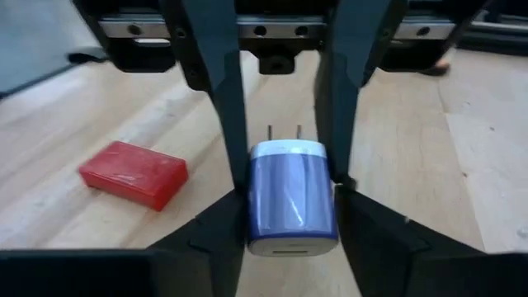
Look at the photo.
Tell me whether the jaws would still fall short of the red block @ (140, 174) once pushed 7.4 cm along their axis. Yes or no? No.
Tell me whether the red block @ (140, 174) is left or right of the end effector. left
